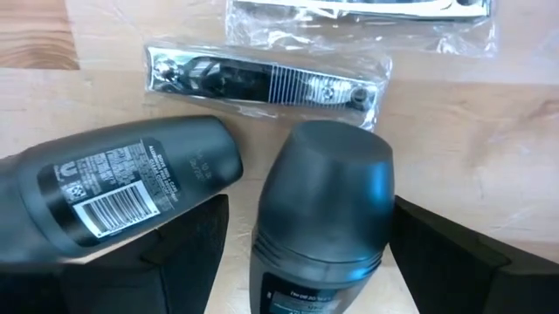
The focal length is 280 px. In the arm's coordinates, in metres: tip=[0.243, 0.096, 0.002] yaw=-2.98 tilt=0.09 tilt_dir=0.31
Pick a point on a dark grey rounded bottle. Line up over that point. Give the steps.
Dark grey rounded bottle: pixel (320, 232)
Spot straight below the gripper: (306, 206)
Error right in the picture: about 0.004 m
Error up in the picture: about 0.007 m (measured parallel to the ground, though from here the point appears below the landing spot)
Picture right, in the arm's axes = (cos(yaw), sin(yaw)) = (cos(-2.98), sin(-2.98)) = (-0.987, -0.161)
Picture up, in the arm's axes = (-sin(yaw), cos(yaw)) = (0.161, -0.987)
Move = error right * picture right + error up * picture up = 0.004 * (-0.987, -0.161) + 0.007 * (0.161, -0.987) = (-0.003, -0.008) m
Target = tip + move = (0.243, 0.096) + (-0.003, -0.008) = (0.240, 0.088) m
Length of the move = sqrt((-0.003)^2 + (-0.008)^2) = 0.009 m
Already lined up (within 0.02 m)? 0.009 < 0.02, so yes
